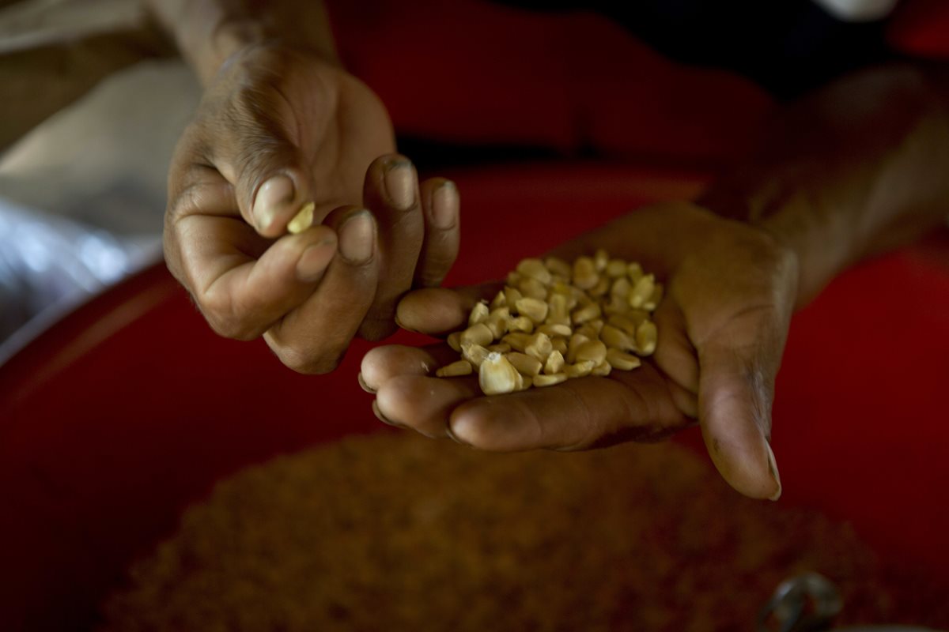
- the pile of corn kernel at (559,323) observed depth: 17.7 in.
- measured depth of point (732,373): 16.1 in.
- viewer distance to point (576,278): 18.8 in.
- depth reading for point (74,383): 23.3 in.
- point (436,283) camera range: 17.3 in.
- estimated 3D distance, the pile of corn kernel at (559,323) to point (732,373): 2.7 in.
